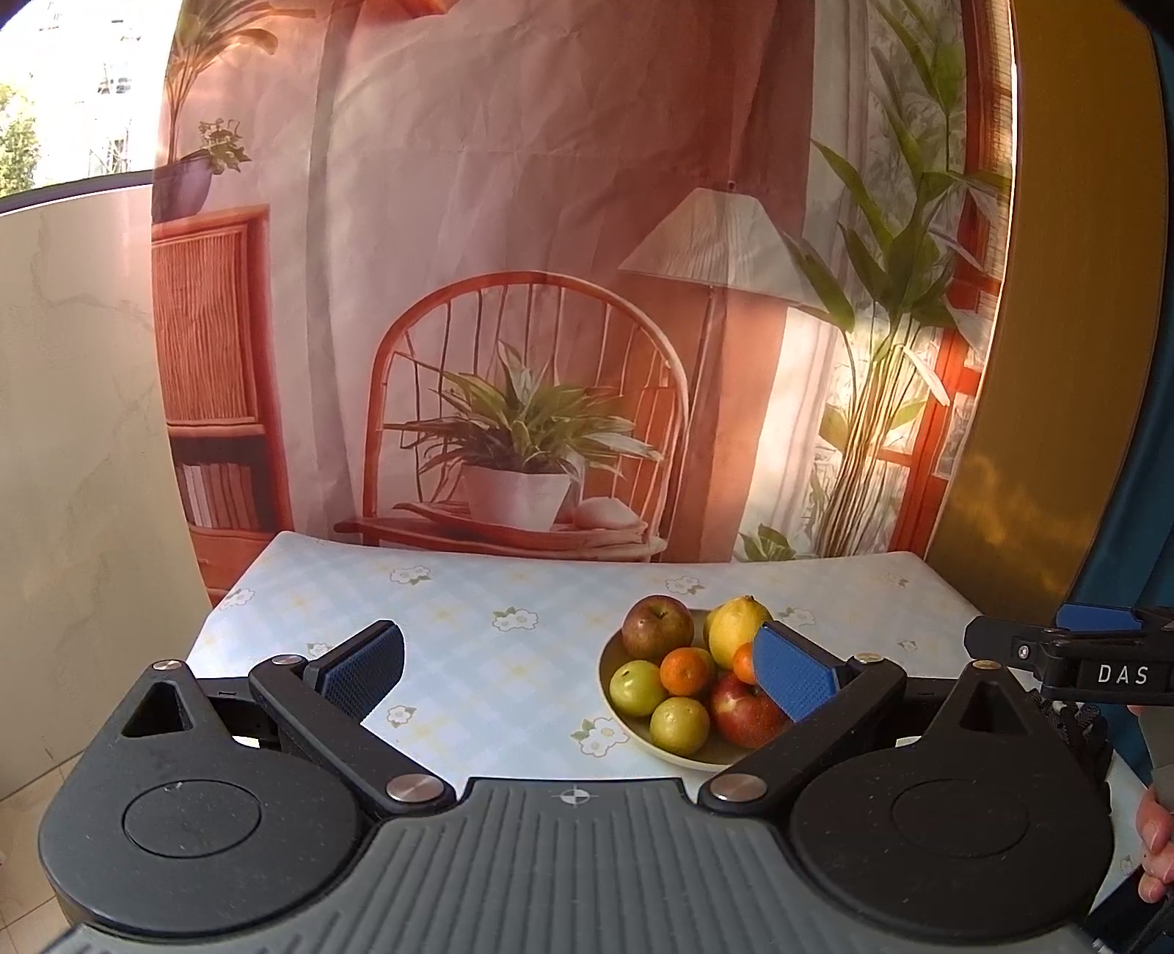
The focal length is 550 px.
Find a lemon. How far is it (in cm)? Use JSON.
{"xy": [735, 621], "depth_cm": 41.2}
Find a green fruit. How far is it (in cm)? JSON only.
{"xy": [633, 690], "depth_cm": 40.3}
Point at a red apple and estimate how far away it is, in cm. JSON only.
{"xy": [658, 624], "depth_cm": 45.4}
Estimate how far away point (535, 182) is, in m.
0.541
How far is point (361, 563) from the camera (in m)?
0.588
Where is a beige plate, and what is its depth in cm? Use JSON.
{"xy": [715, 756], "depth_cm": 38.5}
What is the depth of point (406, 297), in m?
0.589
